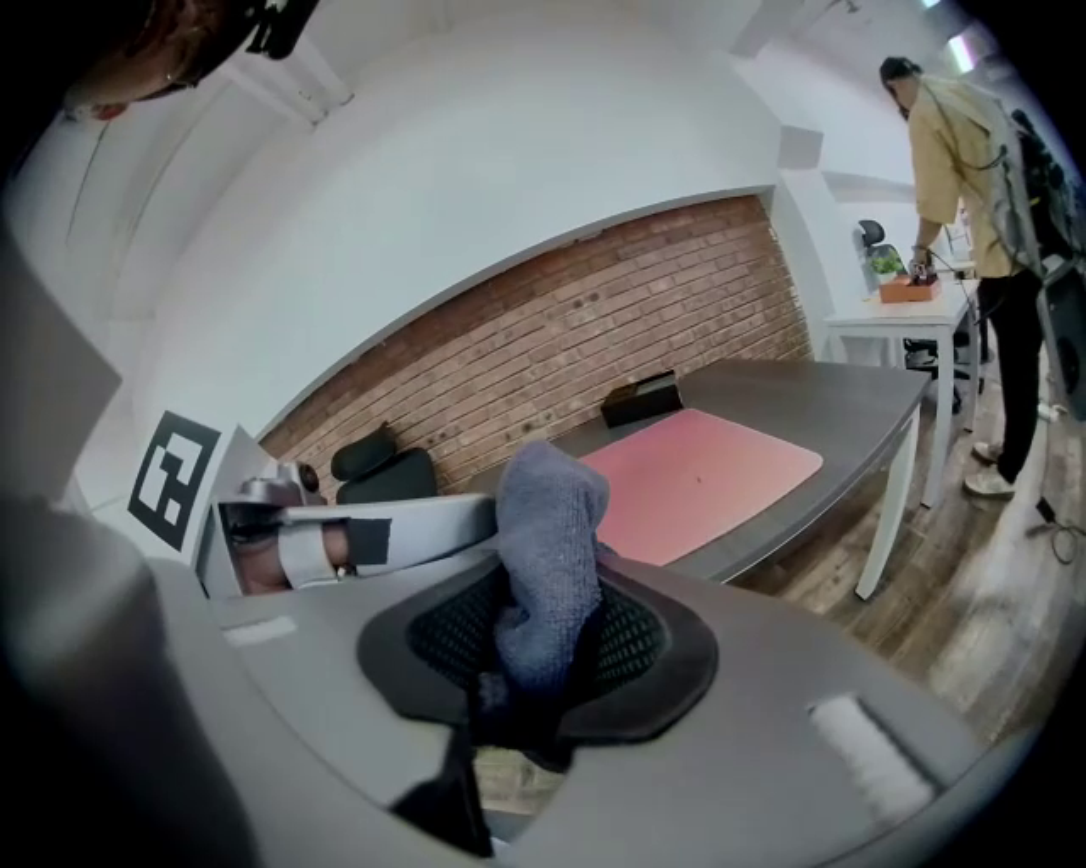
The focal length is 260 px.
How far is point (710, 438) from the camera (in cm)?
49.9
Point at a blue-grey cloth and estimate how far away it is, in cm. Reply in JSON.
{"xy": [552, 502], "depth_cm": 9.6}
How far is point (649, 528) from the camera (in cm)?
36.4
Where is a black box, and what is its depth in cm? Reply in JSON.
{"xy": [654, 395], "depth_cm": 74.3}
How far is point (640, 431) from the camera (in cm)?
71.3
